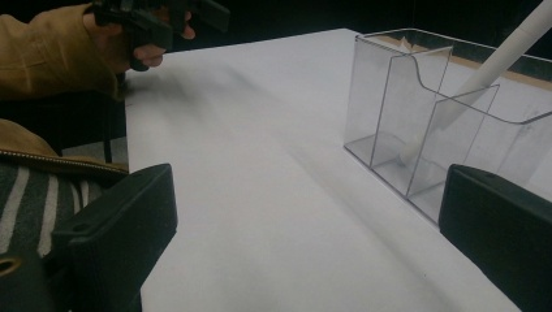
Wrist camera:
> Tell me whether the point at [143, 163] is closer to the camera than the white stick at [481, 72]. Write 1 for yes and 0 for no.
0
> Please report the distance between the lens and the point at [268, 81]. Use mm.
420
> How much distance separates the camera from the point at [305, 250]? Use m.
0.179
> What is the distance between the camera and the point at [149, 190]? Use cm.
7.5
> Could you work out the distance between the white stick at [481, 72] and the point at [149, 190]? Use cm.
21.7
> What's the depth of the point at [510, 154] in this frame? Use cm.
14.3
